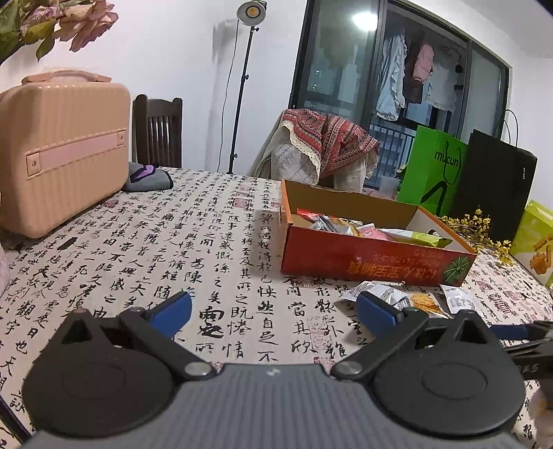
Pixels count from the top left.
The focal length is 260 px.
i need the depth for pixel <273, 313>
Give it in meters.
0.267 m.

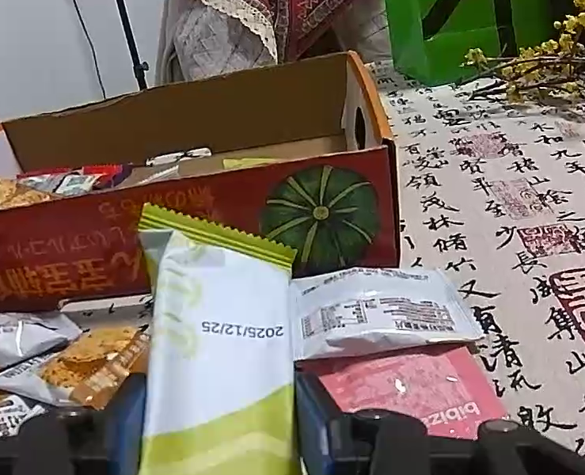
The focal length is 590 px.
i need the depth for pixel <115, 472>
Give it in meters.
0.090 m.

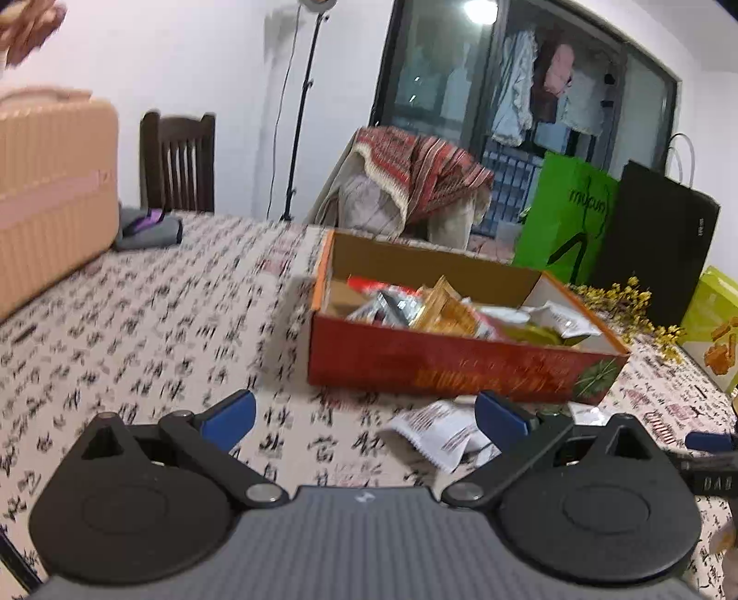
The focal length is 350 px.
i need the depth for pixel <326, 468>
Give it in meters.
0.211 m.

